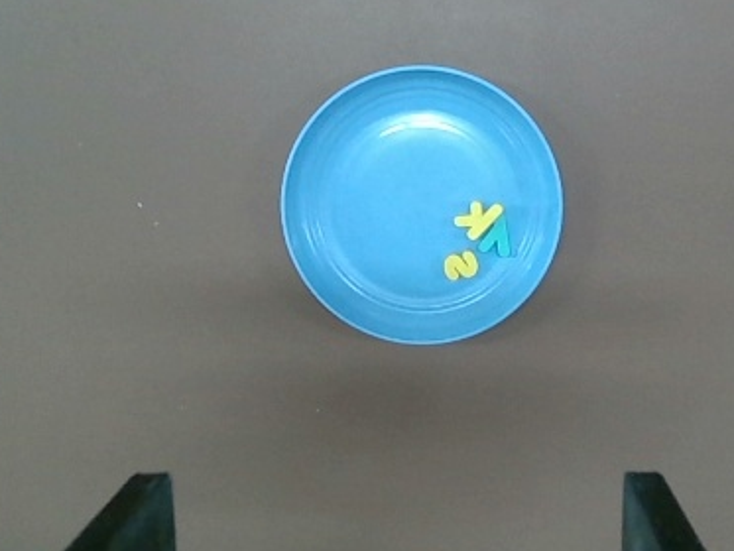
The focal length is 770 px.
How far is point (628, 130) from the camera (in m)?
0.55
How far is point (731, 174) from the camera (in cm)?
55.7
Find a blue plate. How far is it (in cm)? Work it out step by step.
Location: (424, 203)
Edges: (282, 205), (561, 205)
Size in the image = 561 − 282 = 279 px
Actual size ≈ 19.5 cm
Distance = focal length × actual size ÷ size in the image = 770 × 19.5 ÷ 279 = 53.8 cm
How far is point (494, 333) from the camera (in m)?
0.57
